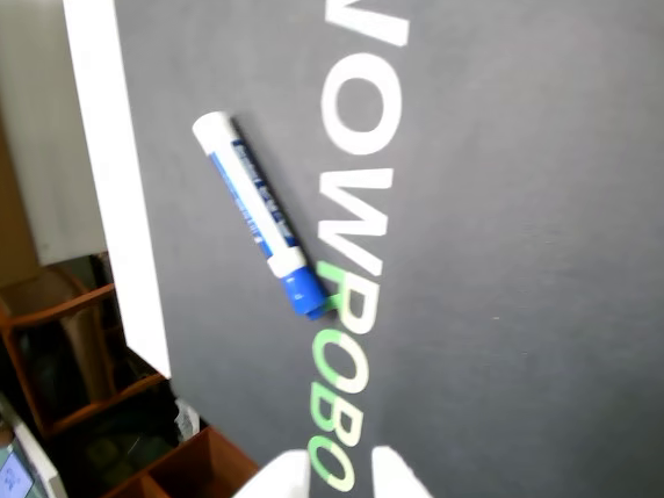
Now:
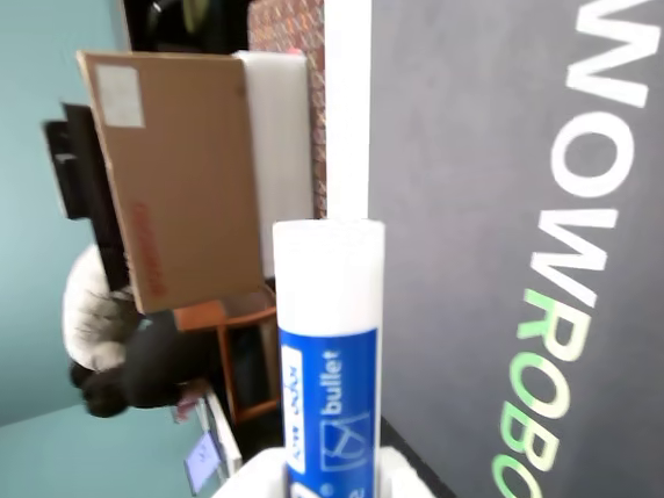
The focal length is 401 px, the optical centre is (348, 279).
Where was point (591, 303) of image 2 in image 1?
[378, 271]
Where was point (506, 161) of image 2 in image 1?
[280, 113]
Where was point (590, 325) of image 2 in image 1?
[379, 294]
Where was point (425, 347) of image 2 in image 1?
[228, 334]
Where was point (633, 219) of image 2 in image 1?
[405, 180]
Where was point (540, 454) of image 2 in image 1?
[348, 430]
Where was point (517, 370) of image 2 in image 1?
[319, 349]
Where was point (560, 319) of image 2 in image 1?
[351, 292]
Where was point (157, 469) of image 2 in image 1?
out of view
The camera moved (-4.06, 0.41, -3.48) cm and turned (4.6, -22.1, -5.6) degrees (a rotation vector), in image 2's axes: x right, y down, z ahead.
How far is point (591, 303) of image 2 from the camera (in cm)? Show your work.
Match in image 1: (378, 271)
Lens distortion: small
With the camera's turn undone = (378, 271) rotated by (-4.6, 22.1, 5.6) degrees = (546, 316)
Disparity in x = 546 - 591 = -45 px
Pixels from centre = 546 - 348 = 198 px
Depth = (focal length * move right - pixels from centre * move ahead) / disparity = (401 * (-4.06) - 198 * (-3.48)) / (-45) = (-1628.06 - (-689.04)) / (-45) = -939.02 / (-45) = 20.9 cm
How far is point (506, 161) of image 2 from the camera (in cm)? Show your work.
Match in image 1: (280, 113)
Lens distortion: small
With the camera's turn undone = (280, 113) rotated by (-4.6, 22.1, 5.6) degrees = (451, 149)
Disparity in x = 451 - 506 = -55 px
Pixels from centre = 451 - 348 = 103 px
Depth = (focal length * move right - pixels from centre * move ahead) / disparity = (401 * (-4.06) - 103 * (-3.48)) / (-55) = (-1628.06 - (-358.44)) / (-55) = -1269.62 / (-55) = 23.1 cm
